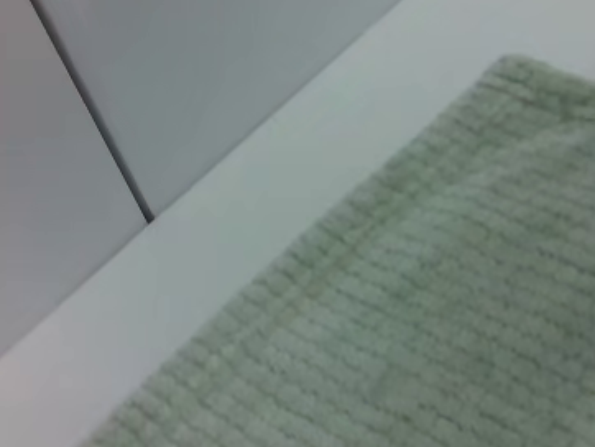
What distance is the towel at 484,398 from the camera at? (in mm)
346 millimetres
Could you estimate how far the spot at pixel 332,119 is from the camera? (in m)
0.494 metres
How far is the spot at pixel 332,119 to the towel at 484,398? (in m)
0.191 metres
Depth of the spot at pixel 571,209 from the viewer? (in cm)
39.6 centimetres
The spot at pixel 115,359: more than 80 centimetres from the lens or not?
Nope
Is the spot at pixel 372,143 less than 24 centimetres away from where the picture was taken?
Nope
